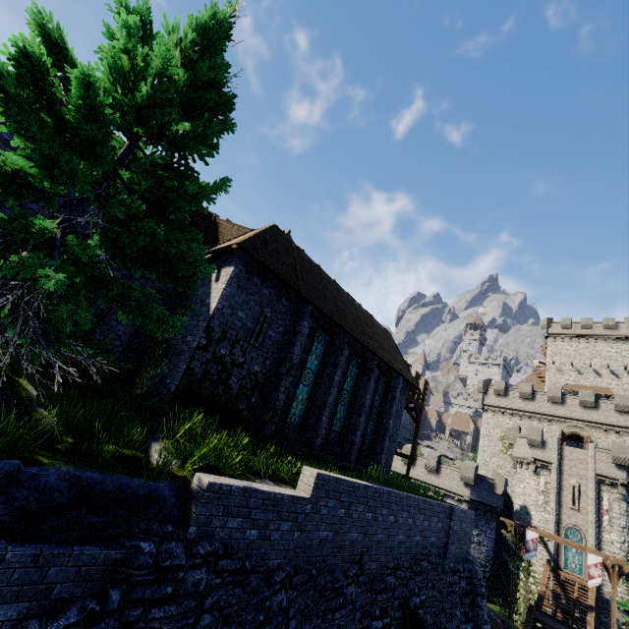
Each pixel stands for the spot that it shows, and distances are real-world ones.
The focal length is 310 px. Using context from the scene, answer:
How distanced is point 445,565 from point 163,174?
17.5 m

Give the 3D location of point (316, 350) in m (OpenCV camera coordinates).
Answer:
(0.12, 1.68, 14.77)

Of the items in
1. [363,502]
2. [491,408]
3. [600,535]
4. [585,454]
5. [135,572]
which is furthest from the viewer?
[491,408]

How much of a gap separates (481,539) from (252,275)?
37.3 meters

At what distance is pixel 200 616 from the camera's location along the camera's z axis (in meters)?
5.43

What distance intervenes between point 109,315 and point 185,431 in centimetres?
628

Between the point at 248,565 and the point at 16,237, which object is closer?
the point at 16,237

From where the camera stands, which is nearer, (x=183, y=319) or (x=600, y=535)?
(x=183, y=319)

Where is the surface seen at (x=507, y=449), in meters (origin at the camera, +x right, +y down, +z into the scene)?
(24.27, 16.99, 39.53)

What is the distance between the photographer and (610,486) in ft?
99.6

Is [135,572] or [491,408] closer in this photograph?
[135,572]

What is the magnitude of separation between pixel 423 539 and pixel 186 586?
10.2 m

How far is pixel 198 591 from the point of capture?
546 cm

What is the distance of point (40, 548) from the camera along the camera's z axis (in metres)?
4.15

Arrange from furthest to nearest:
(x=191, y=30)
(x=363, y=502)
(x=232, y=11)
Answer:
(x=363, y=502), (x=232, y=11), (x=191, y=30)

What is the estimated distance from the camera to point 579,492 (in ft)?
103

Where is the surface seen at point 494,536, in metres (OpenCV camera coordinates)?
(19.34, 23.76, 33.72)

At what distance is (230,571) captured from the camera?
236 inches

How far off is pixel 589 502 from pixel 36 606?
140 feet

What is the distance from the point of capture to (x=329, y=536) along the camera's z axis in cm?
823

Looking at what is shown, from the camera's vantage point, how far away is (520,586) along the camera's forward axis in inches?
1231

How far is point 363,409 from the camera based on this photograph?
54.5ft

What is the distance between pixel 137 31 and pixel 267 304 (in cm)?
903
